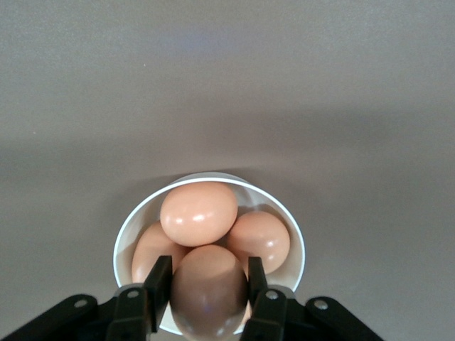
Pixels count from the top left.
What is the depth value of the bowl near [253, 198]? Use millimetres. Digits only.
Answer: 189
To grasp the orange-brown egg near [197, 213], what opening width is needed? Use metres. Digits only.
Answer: 0.045
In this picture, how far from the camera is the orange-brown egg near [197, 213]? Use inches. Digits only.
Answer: 6.1
